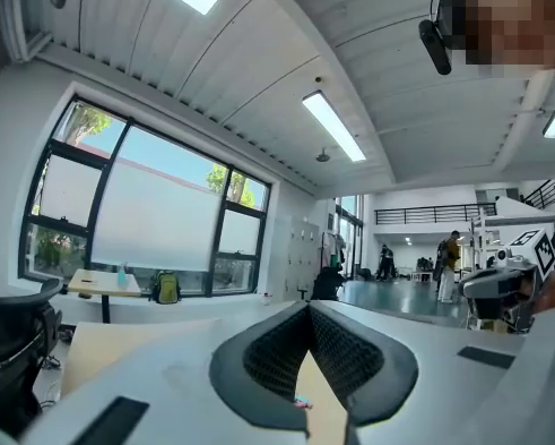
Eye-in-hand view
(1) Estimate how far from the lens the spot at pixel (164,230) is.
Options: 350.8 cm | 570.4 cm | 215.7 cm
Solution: 215.7 cm
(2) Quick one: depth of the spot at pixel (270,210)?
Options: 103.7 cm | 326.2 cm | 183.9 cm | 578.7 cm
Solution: 326.2 cm
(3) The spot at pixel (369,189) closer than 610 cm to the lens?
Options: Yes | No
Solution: Yes
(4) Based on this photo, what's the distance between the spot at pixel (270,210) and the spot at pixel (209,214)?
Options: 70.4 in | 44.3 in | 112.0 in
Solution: 44.3 in
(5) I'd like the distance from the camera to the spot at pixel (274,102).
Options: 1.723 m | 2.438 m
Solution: 1.723 m
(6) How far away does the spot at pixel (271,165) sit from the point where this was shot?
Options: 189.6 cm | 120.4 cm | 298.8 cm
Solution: 298.8 cm
